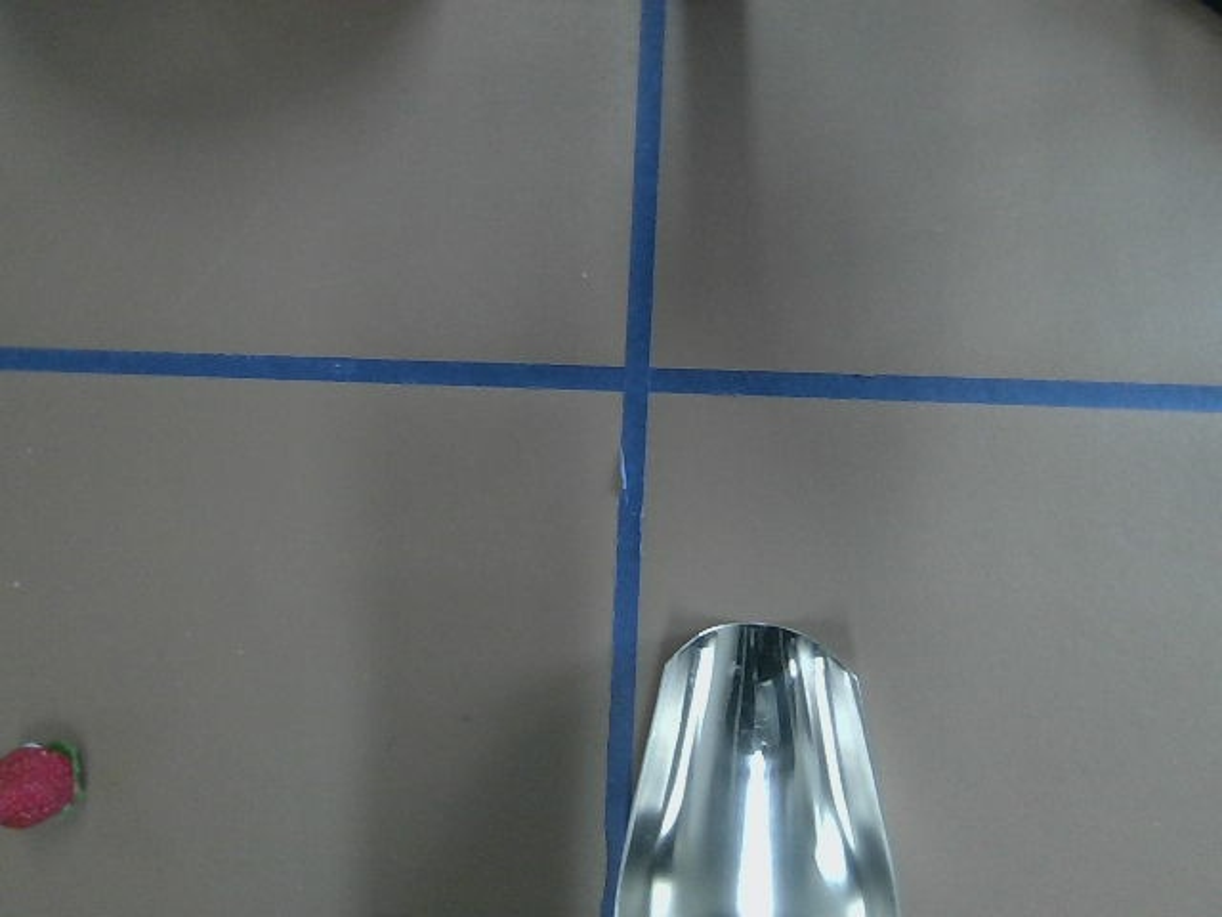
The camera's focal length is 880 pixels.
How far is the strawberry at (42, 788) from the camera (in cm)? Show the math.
Physical size ~ 3.1 cm
Endpoints: (42, 742), (42, 822)
Size in the image = 822 - 742 = 80 px
Depth = focal length * physical size / size in the image = 880 * 3.1 / 80 = 34.1 cm
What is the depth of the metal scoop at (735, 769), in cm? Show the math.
Physical size ~ 8.5 cm
Endpoints: (640, 769), (871, 769)
Size in the image = 871 - 640 = 231 px
Depth = focal length * physical size / size in the image = 880 * 8.5 / 231 = 32.4 cm
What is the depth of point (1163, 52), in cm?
33.8
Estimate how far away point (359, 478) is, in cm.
36.0
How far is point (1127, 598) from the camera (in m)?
0.333
